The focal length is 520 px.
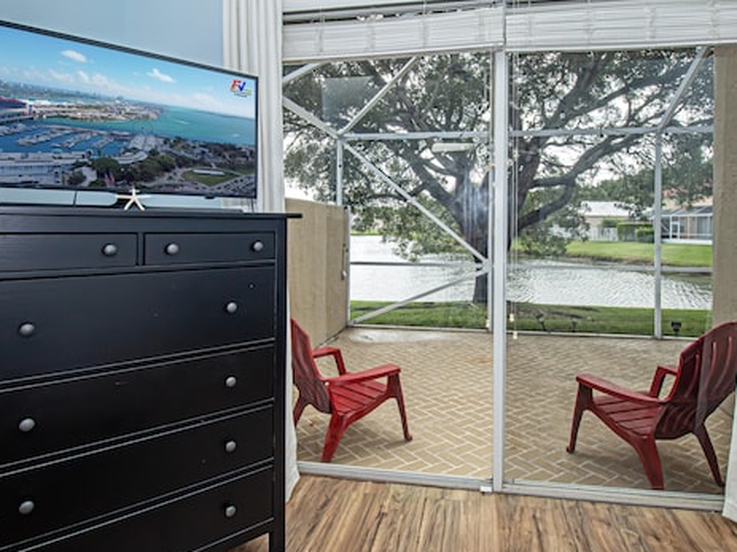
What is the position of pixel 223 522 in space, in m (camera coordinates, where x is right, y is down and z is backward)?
(-0.49, 0.84, -1.85)

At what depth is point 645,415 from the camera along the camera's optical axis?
2381 mm

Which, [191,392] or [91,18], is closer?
[191,392]

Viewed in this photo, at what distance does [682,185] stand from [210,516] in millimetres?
2346

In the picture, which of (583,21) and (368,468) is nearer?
(583,21)

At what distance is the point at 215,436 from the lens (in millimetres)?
1798

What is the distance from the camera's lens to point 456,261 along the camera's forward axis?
277 cm

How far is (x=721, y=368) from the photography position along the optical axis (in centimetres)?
230

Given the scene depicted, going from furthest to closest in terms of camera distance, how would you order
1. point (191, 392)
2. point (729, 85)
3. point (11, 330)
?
point (729, 85), point (191, 392), point (11, 330)

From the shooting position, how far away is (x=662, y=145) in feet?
7.50

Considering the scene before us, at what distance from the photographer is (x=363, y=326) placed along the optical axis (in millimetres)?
3014

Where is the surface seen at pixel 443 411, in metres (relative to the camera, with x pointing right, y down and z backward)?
(0.43, 0.77, -3.02)

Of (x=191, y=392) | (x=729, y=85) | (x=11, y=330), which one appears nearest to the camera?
(x=11, y=330)

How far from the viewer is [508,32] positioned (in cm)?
230

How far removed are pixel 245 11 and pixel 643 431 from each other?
2.68 m

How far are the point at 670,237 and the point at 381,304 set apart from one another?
1495 millimetres

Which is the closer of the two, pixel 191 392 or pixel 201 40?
pixel 191 392

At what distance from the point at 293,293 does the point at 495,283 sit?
1.04 m

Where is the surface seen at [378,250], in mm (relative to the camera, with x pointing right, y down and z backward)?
(56, -144, -2887)

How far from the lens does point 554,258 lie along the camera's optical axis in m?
2.46

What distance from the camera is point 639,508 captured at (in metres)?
2.35

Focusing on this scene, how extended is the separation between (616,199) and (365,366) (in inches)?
62.7

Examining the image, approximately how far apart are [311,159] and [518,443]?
5.87 ft
